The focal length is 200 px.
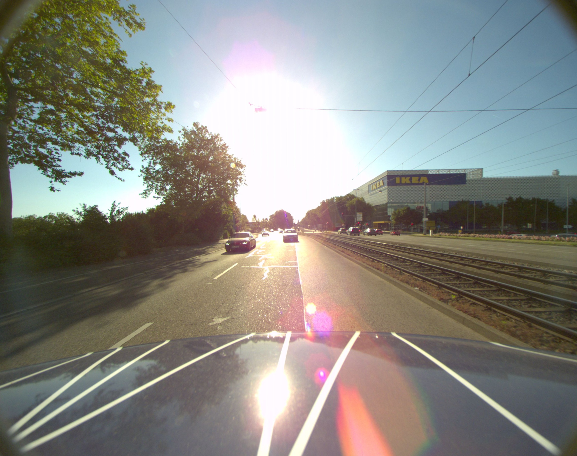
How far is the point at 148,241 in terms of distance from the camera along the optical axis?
47.4 ft

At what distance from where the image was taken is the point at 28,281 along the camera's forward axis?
725 cm

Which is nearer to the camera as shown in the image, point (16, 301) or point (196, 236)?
point (16, 301)

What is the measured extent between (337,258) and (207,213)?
20.6 meters

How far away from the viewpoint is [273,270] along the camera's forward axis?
8.11m

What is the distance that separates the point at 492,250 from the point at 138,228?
24113mm

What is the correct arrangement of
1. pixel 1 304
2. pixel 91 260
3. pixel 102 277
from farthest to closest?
pixel 91 260 > pixel 102 277 > pixel 1 304

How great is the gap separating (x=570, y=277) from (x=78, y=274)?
1796 centimetres

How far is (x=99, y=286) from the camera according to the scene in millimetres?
6593

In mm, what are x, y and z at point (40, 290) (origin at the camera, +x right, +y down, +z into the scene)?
(-7647, 1832, 6229)

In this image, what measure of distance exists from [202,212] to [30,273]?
16.8 metres

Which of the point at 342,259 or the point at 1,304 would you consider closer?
the point at 1,304

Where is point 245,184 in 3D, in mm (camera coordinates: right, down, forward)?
(-5860, -6106, 27192)

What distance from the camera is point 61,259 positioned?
878cm

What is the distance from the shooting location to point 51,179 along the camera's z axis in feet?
33.4

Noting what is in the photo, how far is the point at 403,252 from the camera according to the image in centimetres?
1300

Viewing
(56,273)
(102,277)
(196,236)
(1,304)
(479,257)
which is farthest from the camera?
(196,236)

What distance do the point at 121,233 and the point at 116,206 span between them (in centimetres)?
175

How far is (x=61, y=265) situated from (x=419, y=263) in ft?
53.2

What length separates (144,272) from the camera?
341 inches

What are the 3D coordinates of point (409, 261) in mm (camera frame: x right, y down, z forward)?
(6170, 1598, 10394)

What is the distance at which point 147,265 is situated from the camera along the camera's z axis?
10.1 m

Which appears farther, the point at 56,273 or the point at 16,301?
the point at 56,273
